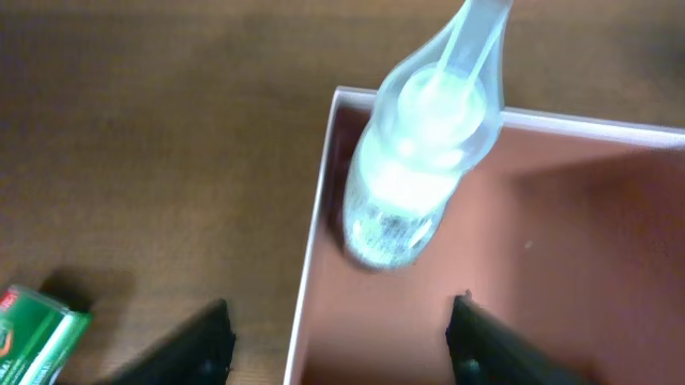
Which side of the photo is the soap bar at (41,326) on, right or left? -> Left.
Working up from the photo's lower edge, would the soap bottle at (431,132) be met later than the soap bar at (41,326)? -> Yes.
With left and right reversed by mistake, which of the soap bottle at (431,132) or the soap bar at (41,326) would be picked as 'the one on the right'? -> The soap bar.
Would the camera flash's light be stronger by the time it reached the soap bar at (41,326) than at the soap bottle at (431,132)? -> No.
